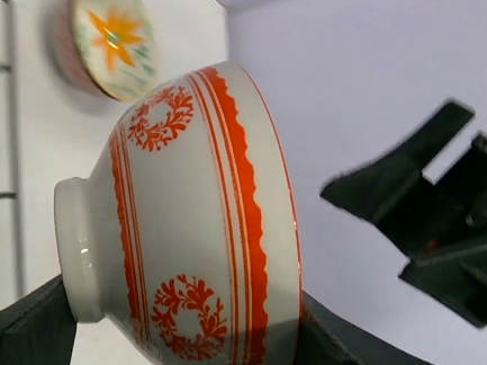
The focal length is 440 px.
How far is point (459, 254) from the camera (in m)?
0.23
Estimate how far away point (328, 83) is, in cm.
82.3
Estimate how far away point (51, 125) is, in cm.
43.8
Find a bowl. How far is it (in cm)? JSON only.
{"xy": [179, 245], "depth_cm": 11.0}
